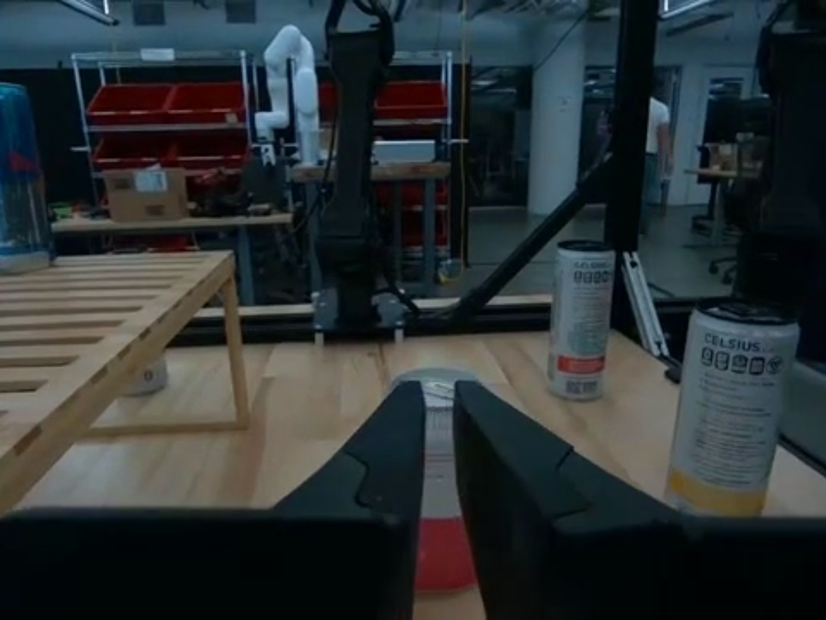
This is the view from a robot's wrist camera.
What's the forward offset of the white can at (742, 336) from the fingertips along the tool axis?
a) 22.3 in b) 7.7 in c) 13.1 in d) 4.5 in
b
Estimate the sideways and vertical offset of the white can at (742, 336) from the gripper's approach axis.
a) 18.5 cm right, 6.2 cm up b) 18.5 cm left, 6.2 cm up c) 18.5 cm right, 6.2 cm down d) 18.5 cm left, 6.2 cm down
c
